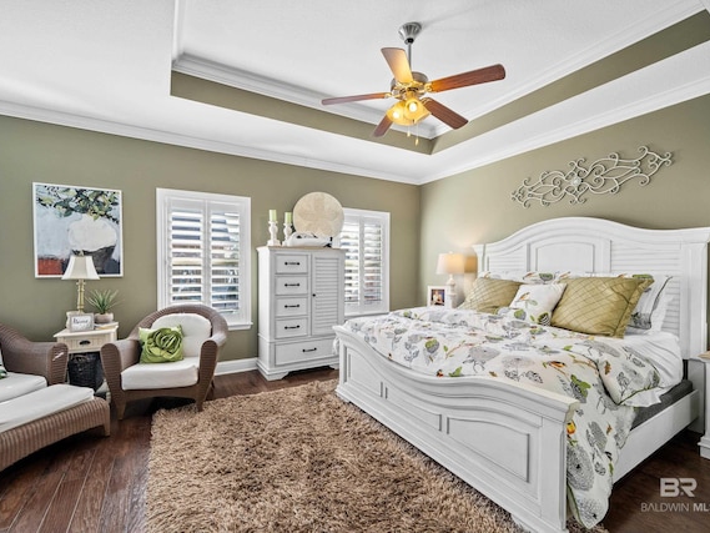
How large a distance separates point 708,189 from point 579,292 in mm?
1247

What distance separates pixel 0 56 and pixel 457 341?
3.61 metres

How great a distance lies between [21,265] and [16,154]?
1.00m

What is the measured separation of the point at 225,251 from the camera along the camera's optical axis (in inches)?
158

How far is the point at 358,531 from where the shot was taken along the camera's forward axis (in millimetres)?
1649

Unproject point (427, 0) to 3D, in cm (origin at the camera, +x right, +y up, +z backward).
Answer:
(47, 173, -228)

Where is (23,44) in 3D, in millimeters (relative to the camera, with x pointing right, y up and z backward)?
(-2137, 1429, -2164)

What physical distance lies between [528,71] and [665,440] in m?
3.00

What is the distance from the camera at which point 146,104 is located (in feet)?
9.92

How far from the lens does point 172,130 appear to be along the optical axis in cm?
360

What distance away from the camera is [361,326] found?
9.90 ft

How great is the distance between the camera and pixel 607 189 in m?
3.30

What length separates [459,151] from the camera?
14.0ft

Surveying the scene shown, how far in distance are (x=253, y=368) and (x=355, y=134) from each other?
9.76 feet

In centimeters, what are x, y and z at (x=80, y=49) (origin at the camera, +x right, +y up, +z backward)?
(-182, 144, -224)

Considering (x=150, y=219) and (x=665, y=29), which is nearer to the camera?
(x=665, y=29)

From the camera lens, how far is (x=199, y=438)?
8.03 feet

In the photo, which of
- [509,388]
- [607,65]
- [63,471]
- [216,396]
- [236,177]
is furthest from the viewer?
[236,177]

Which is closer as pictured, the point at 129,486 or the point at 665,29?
the point at 129,486

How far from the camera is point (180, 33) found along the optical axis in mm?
2536

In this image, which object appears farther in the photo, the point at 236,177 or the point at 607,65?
the point at 236,177

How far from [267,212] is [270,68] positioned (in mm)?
1672

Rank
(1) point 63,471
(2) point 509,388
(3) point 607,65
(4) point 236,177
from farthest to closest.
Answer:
(4) point 236,177
(3) point 607,65
(1) point 63,471
(2) point 509,388
